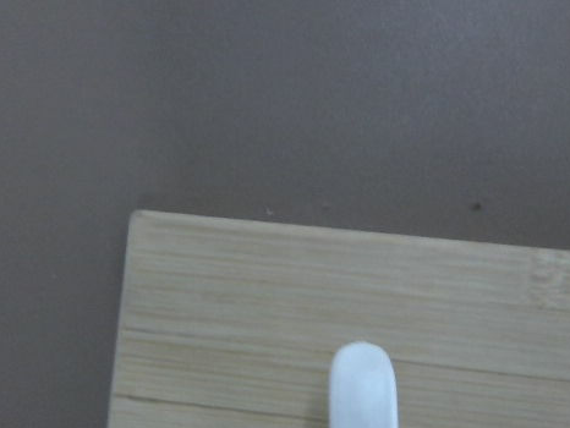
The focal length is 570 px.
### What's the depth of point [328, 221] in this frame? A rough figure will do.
The camera is 209 mm from point [328, 221].

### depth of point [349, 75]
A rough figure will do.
It's 213 mm away.

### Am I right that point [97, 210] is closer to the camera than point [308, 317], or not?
No

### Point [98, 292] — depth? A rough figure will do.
About 217 mm.

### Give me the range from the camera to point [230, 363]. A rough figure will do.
I'd estimate 192 mm.

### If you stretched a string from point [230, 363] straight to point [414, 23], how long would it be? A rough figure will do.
The distance is about 141 mm.

